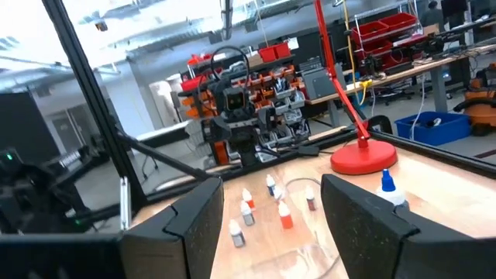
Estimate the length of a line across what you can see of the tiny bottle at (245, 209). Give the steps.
Actual span ≈ 4.9 cm
Endpoints: (242, 200), (250, 225)
Apparent span = √((250 - 242)² + (225 - 200)²) = 26 px
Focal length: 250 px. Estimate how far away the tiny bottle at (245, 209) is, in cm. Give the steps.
Distance from the camera = focal length · actual span / apparent span = 250 · 4.9 / 26 = 47.1 cm
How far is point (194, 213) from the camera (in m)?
0.068
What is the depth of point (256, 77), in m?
2.269
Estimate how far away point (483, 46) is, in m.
2.388
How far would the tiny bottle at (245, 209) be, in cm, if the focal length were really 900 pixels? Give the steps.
Distance from the camera = focal length · actual span / apparent span = 900 · 4.9 / 26 = 169.6 cm
